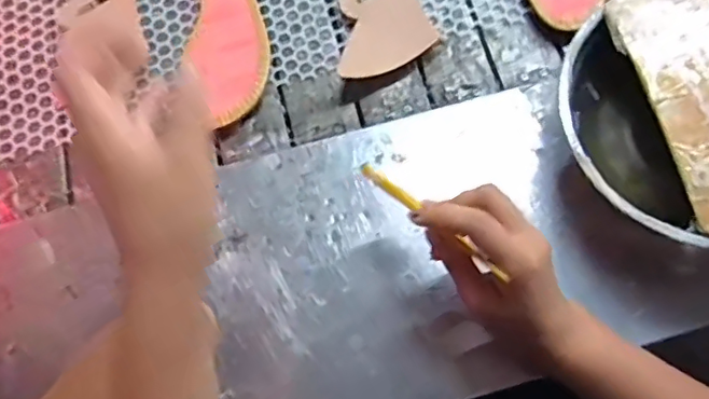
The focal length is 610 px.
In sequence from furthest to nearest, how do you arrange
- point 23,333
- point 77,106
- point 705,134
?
point 23,333, point 705,134, point 77,106

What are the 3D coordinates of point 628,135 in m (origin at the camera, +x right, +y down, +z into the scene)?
(0.223, -0.052, 0.474)

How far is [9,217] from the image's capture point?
1.823 ft

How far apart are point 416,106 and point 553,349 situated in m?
0.26

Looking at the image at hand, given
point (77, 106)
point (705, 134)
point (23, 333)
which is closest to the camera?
point (77, 106)

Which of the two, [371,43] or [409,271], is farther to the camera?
[371,43]

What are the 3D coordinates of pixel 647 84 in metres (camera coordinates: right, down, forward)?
(0.220, -0.086, 0.436)

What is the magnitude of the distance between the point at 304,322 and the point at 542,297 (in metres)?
0.18

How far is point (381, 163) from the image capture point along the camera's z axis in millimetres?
510

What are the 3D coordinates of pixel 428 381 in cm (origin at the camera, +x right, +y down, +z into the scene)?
(5.6, 13.4, 44.2)

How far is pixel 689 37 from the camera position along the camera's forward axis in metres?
0.44

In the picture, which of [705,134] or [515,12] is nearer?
[705,134]

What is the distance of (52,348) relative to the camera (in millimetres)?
484

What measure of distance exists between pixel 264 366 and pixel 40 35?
1.301ft

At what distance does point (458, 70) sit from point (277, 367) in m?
0.31

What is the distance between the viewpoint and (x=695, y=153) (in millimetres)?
410

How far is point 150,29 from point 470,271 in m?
0.41

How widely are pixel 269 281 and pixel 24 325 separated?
19.1 cm

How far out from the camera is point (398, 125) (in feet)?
1.69

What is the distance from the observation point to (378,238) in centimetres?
48.4

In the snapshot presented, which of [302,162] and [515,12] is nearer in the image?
[302,162]

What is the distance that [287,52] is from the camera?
585mm

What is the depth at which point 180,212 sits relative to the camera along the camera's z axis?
0.31 m
